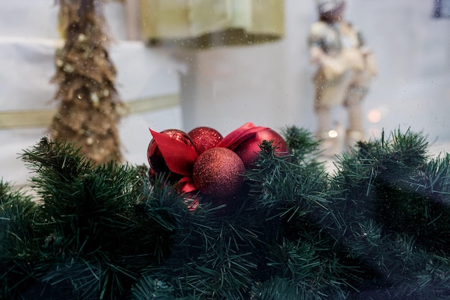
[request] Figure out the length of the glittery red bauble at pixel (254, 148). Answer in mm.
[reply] 60
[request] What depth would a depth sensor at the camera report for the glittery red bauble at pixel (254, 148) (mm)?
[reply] 528
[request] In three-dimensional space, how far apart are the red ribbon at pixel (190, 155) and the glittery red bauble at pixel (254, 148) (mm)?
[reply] 80
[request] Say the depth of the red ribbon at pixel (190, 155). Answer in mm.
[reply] 534
